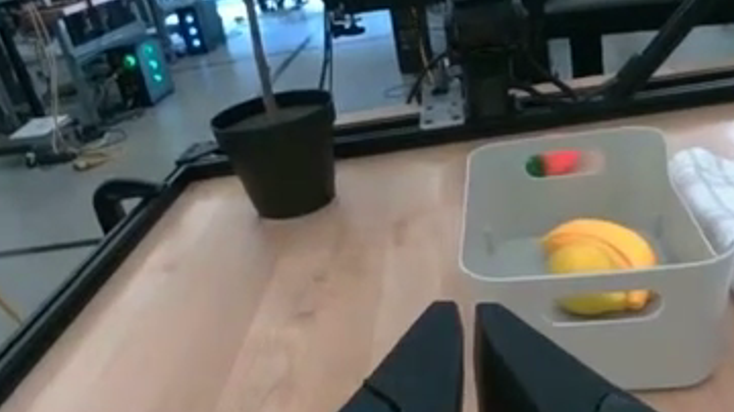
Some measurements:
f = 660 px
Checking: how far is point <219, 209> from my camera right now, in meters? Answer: About 0.698 m from the camera.
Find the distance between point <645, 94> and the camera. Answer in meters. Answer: About 0.710 m from the camera.
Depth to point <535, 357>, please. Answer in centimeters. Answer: Its depth is about 8.1 cm.
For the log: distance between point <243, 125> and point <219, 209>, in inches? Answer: That's roughly 4.1 in.
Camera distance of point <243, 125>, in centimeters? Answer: I'd estimate 64.2 cm.
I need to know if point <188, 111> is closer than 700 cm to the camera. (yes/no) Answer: Yes.
